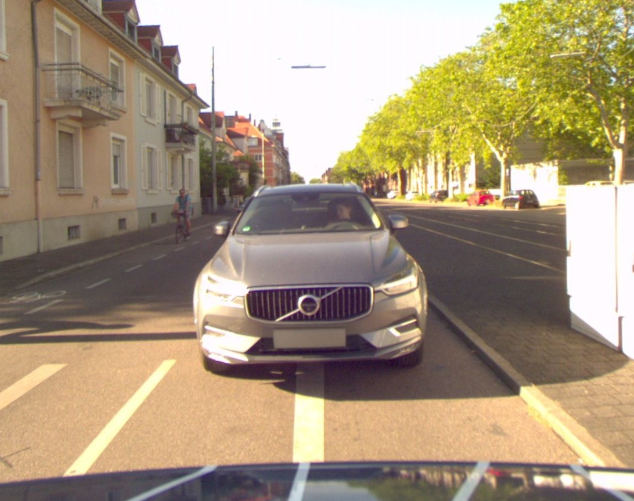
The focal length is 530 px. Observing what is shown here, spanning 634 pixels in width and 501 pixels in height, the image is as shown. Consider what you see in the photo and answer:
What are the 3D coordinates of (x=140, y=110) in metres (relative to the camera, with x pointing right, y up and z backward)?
(-7.64, 6.04, -22.07)

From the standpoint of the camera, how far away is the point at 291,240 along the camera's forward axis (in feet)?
21.0

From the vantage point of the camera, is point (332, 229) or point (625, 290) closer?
point (625, 290)

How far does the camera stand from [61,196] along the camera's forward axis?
1505 cm

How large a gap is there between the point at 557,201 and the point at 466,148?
376 inches

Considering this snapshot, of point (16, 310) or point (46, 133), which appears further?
point (46, 133)

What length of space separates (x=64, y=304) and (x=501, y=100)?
37142mm

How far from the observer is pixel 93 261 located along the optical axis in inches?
522

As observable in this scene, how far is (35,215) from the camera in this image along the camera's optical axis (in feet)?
45.1

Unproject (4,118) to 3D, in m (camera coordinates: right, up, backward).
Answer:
(-7.46, 3.15, -12.16)

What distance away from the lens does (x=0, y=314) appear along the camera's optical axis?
26.4 ft

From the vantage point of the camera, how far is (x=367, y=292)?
4004mm

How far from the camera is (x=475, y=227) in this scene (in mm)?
20351

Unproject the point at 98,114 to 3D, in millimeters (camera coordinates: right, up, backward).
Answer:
(-6537, 4085, -15311)

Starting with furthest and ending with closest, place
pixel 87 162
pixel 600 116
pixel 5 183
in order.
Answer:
pixel 600 116, pixel 87 162, pixel 5 183

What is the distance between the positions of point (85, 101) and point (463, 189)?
205ft

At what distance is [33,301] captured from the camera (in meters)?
9.05

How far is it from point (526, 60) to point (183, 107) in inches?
739

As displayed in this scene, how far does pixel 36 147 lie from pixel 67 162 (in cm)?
253

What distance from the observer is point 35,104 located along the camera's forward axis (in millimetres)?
13353

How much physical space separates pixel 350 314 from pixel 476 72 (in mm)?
45292

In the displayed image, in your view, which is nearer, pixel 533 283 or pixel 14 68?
pixel 533 283

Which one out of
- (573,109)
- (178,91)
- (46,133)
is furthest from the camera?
(573,109)
